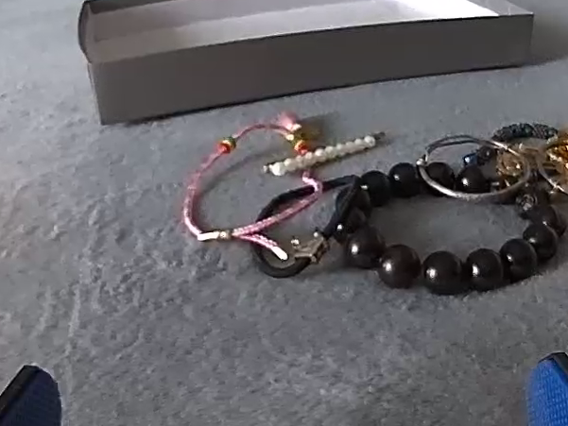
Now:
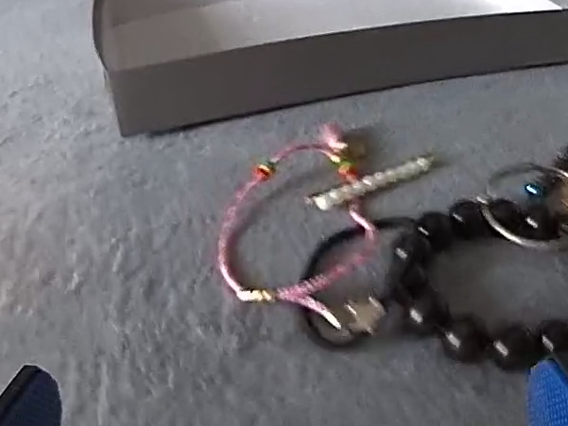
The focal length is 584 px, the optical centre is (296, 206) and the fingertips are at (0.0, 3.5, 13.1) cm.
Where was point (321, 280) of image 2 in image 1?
[271, 219]
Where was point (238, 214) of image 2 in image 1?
[202, 179]
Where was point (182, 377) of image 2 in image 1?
[146, 298]
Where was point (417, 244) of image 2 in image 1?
[357, 193]
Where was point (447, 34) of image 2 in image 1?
[399, 35]
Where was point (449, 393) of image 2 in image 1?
[385, 310]
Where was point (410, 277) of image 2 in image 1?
[351, 218]
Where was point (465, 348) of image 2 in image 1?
[399, 274]
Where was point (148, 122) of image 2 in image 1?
[126, 112]
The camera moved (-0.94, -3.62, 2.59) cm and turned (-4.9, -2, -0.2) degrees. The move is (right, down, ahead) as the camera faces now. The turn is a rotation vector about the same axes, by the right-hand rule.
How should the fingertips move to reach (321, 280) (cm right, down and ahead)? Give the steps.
Match in image 1: (271, 219)
Lens distortion: small
Corrected for the turn = (271, 219) rotated by (4.9, 2, 0.2) degrees = (291, 169)
Shift in y = 169 - 280 = -111 px
Pixels from centre = 169 - 206 = -37 px
Depth = (focal length · move down - pixels from centre · move ahead) / shift = (584 · (-3.62) - (-37) · 2.59) / (-111) = (-2114.08 - (-95.83)) / (-111) = -2018.25 / (-111) = 18.2 cm
Right of the camera = (x - centre x) · depth / focal length = (321 - 296) · 18.2 / 584 = 0.8 cm
Down from the camera = (y - centre y) · depth / focal length = (280 - 206) · 18.2 / 584 = 2.3 cm
From the fingertips = (right, down, depth) - fingertips = (0.8, 2.3, 18.2) - (0.0, 3.5, 13.1) = (0.8, -1.2, 5.1) cm
Between the fingers? no
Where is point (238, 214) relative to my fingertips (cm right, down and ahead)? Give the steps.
Match in image 1: (202, 179)
Lens distortion: small
Corrected for the turn = (202, 179) rotated by (4.9, 2, 0.2) degrees = (222, 129)
Shift in y = 129 - 214 = -85 px
Pixels from centre = 129 - 206 = -77 px
Depth = (focal length · move down - pixels from centre · move ahead) / shift = (584 · (-3.62) - (-77) · 2.59) / (-85) = (-2114.08 - (-199.43)) / (-85) = -1914.65 / (-85) = 22.5 cm
Right of the camera = (x - centre x) · depth / focal length = (238 - 296) · 22.5 / 584 = -2.2 cm
Down from the camera = (y - centre y) · depth / focal length = (214 - 206) · 22.5 / 584 = 0.3 cm
From the fingertips = (right, down, depth) - fingertips = (-2.2, 0.3, 22.5) - (0.0, 3.5, 13.1) = (-2.2, -3.2, 9.4) cm
Between the fingers? no
